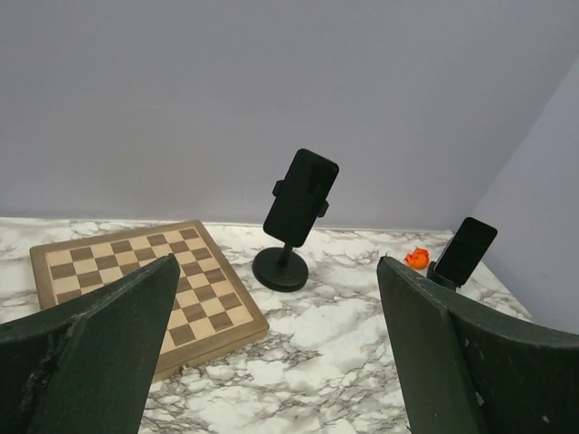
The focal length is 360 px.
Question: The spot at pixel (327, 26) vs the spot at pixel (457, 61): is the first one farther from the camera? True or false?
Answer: False

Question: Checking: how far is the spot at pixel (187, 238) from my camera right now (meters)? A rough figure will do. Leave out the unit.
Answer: 0.67

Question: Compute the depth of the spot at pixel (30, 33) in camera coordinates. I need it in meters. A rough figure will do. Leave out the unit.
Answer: 0.49

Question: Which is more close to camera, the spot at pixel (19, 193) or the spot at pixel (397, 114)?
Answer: spot at pixel (19, 193)

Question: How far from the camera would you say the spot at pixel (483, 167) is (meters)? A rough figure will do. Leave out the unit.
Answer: 0.90

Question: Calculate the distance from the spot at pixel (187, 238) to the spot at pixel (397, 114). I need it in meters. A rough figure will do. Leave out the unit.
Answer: 0.49

